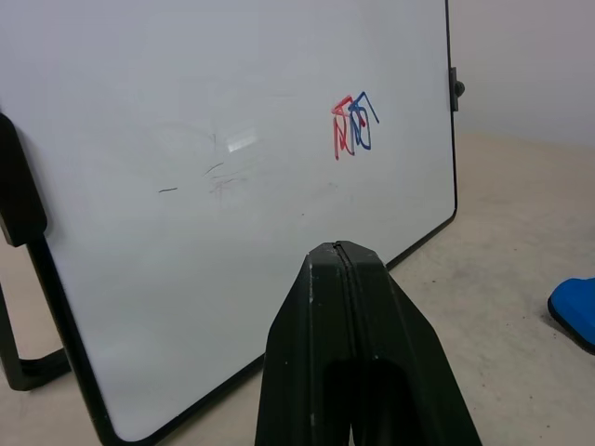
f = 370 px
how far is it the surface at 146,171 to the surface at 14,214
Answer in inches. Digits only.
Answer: 1.7
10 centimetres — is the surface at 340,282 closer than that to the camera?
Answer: Yep.
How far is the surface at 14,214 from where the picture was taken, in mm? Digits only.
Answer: 105
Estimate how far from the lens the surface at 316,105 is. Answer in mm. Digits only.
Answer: 188
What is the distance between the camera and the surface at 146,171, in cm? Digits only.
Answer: 13.2
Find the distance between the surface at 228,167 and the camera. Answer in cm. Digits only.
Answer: 15.5
